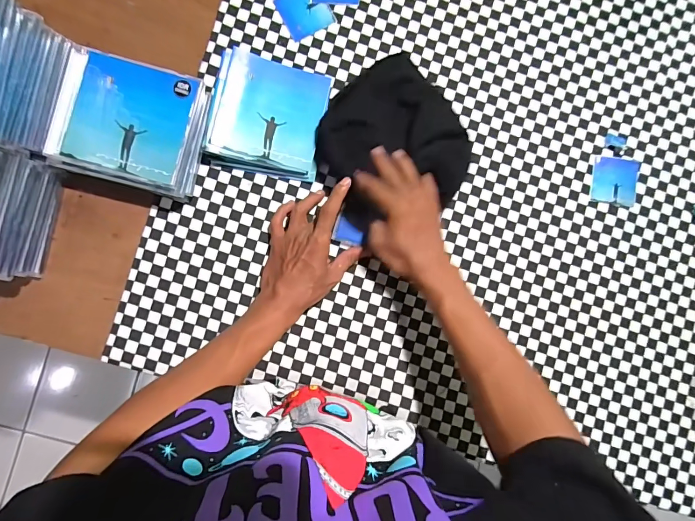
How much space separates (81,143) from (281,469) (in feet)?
1.316

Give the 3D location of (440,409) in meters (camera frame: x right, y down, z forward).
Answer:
(0.117, 0.187, 0.461)

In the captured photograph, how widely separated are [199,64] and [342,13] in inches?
7.72

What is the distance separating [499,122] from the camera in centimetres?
49.2

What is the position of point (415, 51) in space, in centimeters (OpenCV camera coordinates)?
(9.1, -27.7, 48.7)

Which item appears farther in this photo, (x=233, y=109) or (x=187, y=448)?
(x=233, y=109)

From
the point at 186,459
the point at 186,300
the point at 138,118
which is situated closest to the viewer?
the point at 186,459

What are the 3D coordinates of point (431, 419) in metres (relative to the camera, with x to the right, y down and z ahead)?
(0.104, 0.199, 0.458)

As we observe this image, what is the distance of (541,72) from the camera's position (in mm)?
498

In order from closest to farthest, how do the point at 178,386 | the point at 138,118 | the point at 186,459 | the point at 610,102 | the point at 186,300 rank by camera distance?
the point at 186,459 < the point at 178,386 < the point at 138,118 < the point at 186,300 < the point at 610,102

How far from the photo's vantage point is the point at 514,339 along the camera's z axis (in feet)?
1.570

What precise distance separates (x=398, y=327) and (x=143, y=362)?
316mm

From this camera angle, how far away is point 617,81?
1.660ft

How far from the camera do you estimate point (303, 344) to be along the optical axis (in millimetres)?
460

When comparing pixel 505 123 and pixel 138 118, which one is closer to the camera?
pixel 138 118

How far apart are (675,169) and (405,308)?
1.390ft

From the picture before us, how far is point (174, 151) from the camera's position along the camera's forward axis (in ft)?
1.342

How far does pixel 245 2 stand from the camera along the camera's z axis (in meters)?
0.472

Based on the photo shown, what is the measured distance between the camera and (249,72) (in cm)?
44.9

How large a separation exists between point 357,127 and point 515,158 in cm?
21.8

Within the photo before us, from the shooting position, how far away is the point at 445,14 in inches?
19.30

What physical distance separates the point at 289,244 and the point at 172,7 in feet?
1.124

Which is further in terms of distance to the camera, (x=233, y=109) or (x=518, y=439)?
(x=233, y=109)
